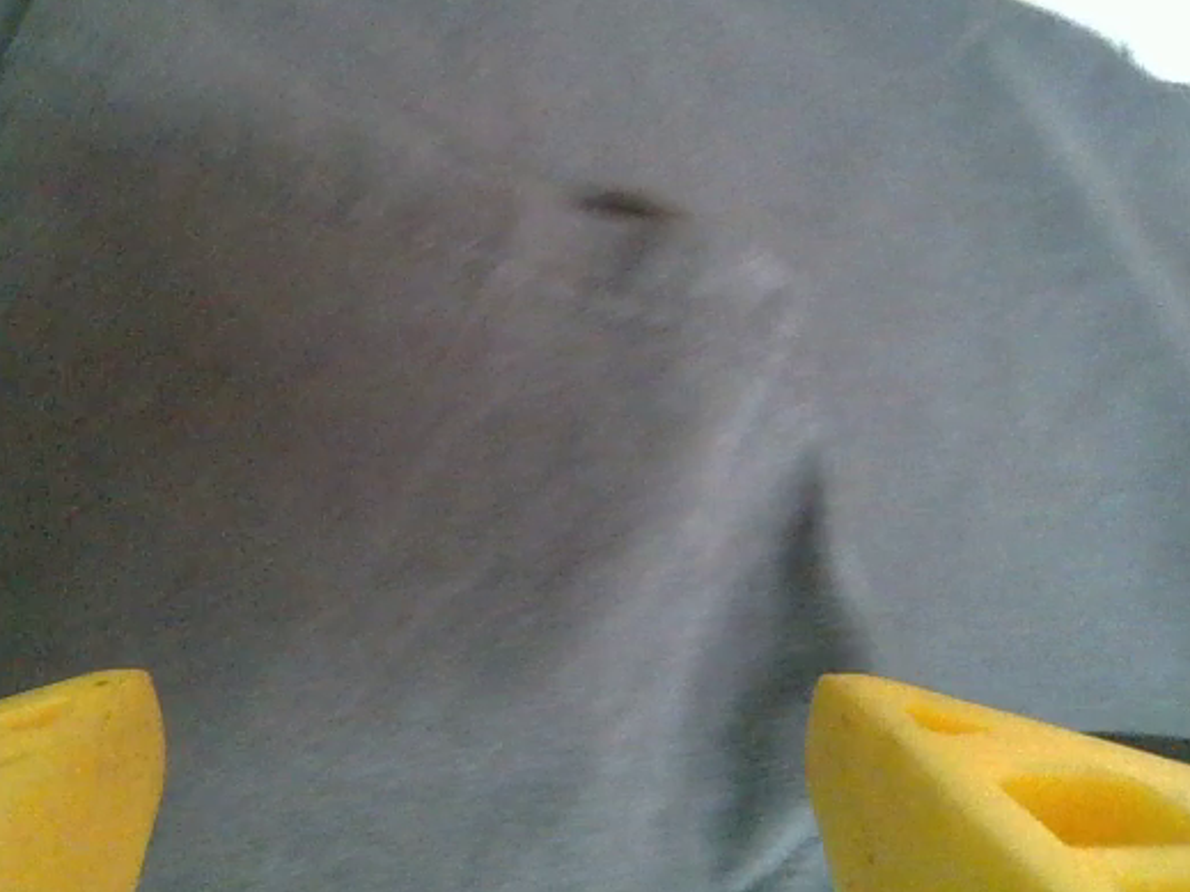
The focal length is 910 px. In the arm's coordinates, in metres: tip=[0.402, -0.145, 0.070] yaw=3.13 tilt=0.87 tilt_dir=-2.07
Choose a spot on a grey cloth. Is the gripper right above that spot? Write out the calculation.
Grey cloth: at (523, 324)
Where the gripper would land: (300, 694)
Offset right in the picture ≈ 0.041 m
Offset up in the picture ≈ 0.068 m
Picture right, in the arm's axes = (cos(yaw), sin(yaw)) = (cos(3.13), sin(3.13)) = (-1.000, 0.012)
Picture up, in the arm's axes = (-sin(yaw), cos(yaw)) = (-0.012, -1.000)
Move = offset right × picture right + offset up × picture up = 0.041 × (-1.000, 0.012) + 0.068 × (-0.012, -1.000) = (-0.042, -0.068) m
Target = tip + move = (0.402, -0.145) + (-0.042, -0.068) = (0.360, -0.213) m
Distance to move = √((-0.042)² + (-0.068)²) = 0.080 m
Lined up (within 0.02 m)? 0.080 ≥ 0.02, so no
